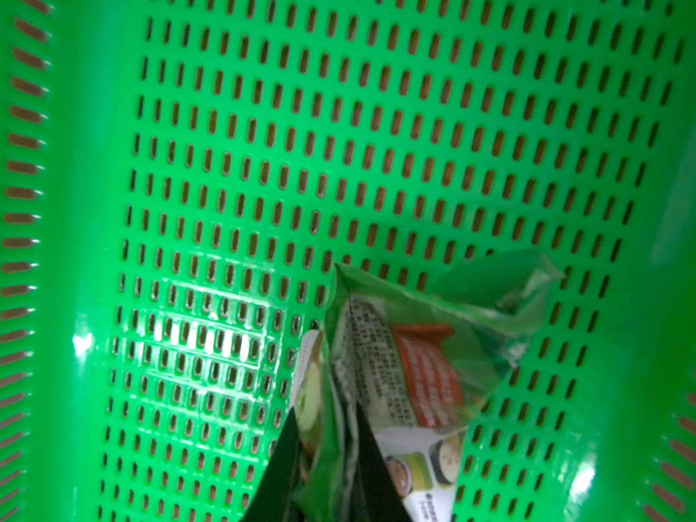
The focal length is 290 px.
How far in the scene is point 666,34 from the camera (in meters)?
0.101

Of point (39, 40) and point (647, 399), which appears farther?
point (647, 399)

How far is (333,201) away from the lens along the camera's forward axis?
0.106 metres

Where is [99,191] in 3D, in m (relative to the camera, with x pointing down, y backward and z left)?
(-0.024, -0.102, 0.092)

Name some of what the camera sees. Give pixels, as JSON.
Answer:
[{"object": "crumpled packet", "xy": [415, 361]}]

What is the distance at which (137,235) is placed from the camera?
105 millimetres

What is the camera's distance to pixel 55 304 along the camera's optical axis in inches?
4.12

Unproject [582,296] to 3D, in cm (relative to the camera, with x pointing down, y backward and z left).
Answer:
(1.2, -11.3, -8.5)

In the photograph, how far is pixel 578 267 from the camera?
11.1cm

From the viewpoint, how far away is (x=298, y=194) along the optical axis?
0.346ft

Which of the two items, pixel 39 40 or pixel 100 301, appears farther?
pixel 100 301

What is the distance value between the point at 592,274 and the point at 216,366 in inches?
5.69

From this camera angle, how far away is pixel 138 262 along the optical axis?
10.7cm

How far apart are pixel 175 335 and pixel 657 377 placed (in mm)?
179

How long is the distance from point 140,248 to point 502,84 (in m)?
0.141

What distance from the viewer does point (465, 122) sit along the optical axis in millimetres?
104

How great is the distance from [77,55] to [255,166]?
0.225 feet
